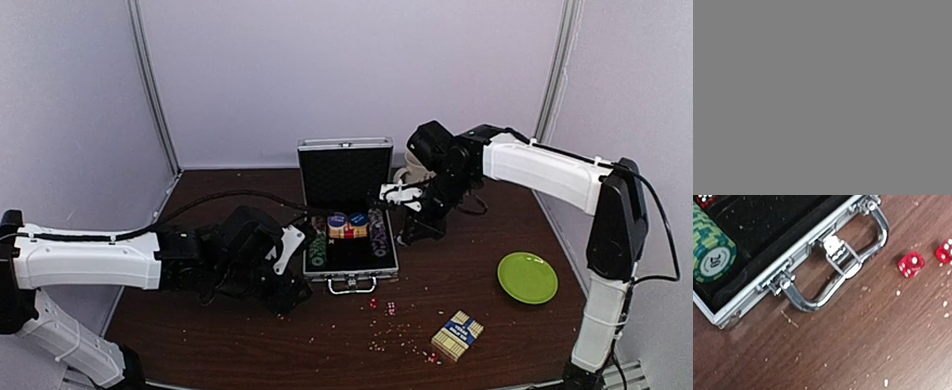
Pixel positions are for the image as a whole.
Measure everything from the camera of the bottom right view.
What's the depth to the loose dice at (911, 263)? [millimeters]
approximately 230 millimeters
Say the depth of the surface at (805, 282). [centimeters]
approximately 23.7 centimeters
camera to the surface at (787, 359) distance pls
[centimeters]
approximately 21.8 centimeters
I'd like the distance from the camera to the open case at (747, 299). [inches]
approximately 8.2 inches
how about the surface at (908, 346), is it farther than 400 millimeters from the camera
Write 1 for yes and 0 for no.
0
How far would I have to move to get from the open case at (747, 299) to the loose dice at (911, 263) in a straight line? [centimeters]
approximately 13.0 centimeters
